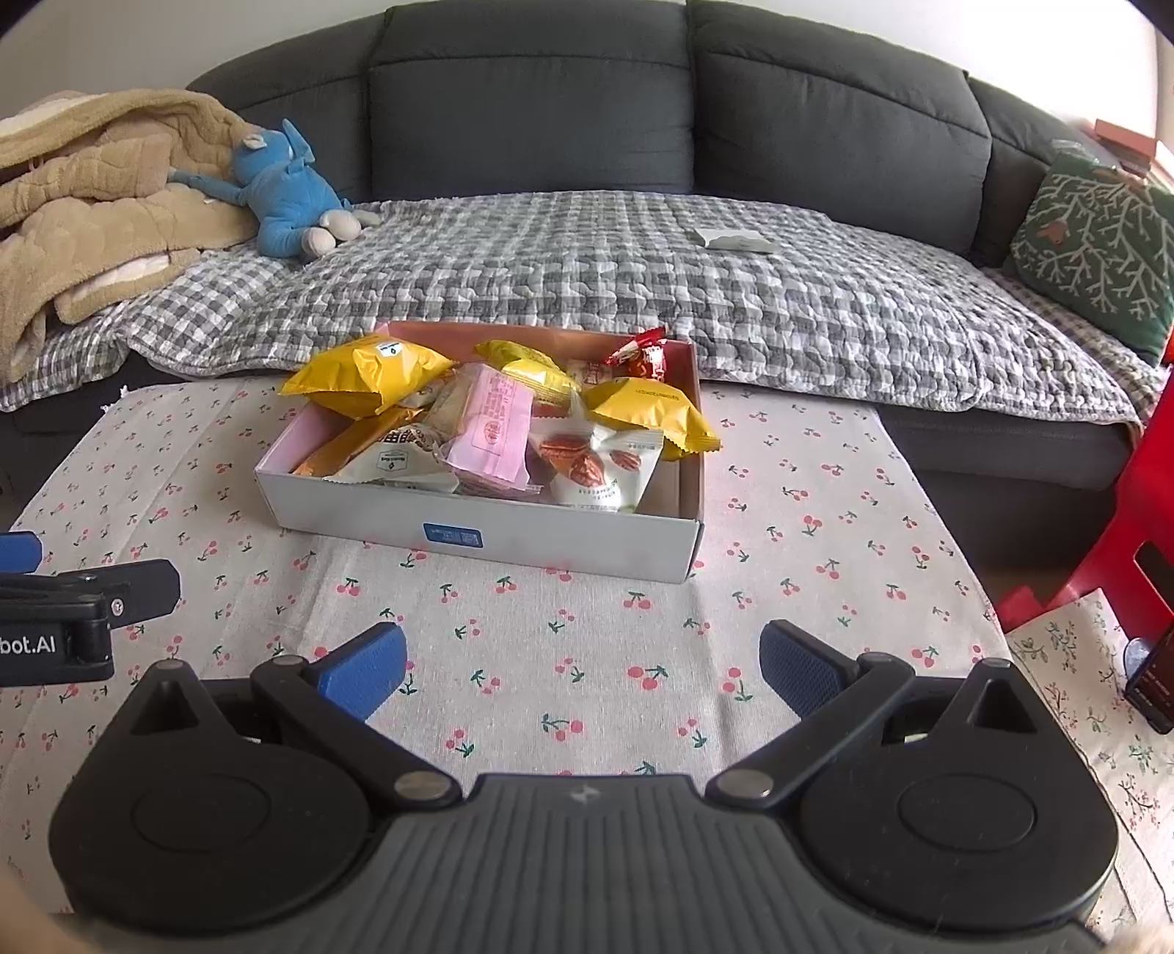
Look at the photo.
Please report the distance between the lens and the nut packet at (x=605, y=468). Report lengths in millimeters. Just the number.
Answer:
274
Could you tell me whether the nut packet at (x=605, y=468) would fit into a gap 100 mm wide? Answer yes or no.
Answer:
Yes
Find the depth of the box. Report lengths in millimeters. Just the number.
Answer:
267
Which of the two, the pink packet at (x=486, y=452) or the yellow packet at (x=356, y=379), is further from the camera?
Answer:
yellow packet
